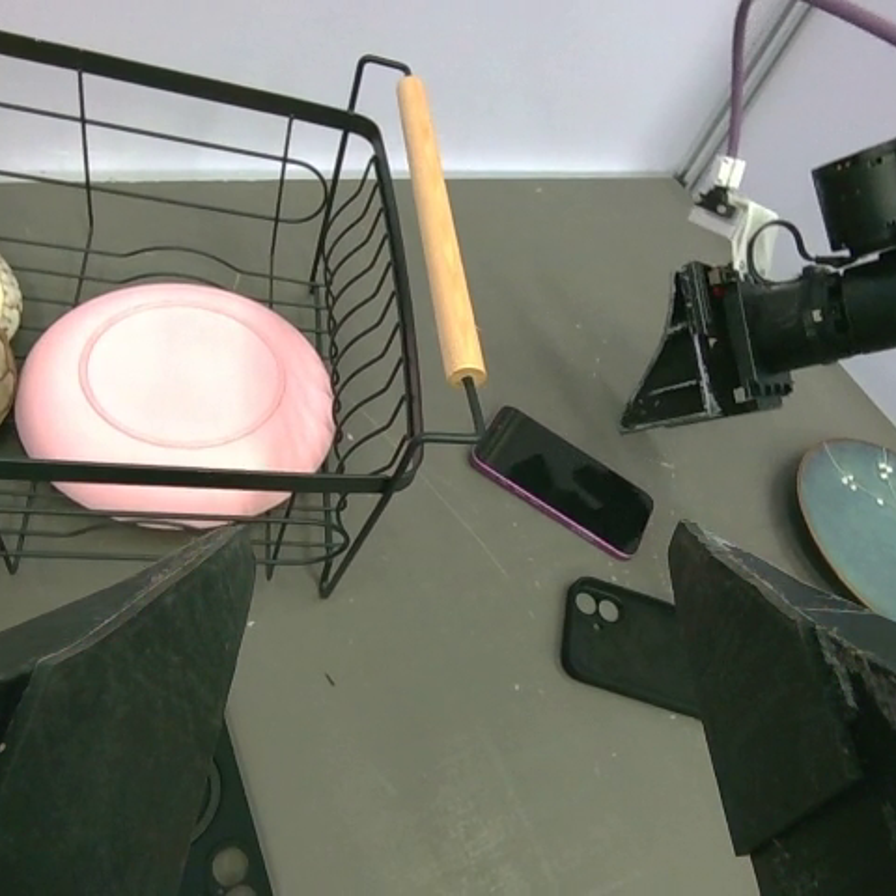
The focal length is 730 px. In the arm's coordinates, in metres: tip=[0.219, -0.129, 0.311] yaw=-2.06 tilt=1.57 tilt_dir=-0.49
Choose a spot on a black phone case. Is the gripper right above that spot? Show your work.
Black phone case: pixel (633, 654)
Where the gripper would land: (282, 847)
Gap right in the image: about 0.216 m
Gap up in the image: about 0.134 m
Image right, in the arm's axes = (cos(yaw), sin(yaw)) = (cos(-2.06), sin(-2.06)) = (-0.470, -0.883)
Image up, in the arm's axes = (-sin(yaw), cos(yaw)) = (0.883, -0.470)
Move = gap right * image right + gap up * image up = 0.216 * (-0.470, -0.883) + 0.134 * (0.883, -0.470) = (0.017, -0.254) m
Target = tip + move = (0.219, -0.129) + (0.017, -0.254) = (0.236, -0.383) m
Length of the move = sqrt(0.017^2 + (-0.254)^2) = 0.255 m
Lined up (within 0.02 m)? 0.255 >= 0.02, so no
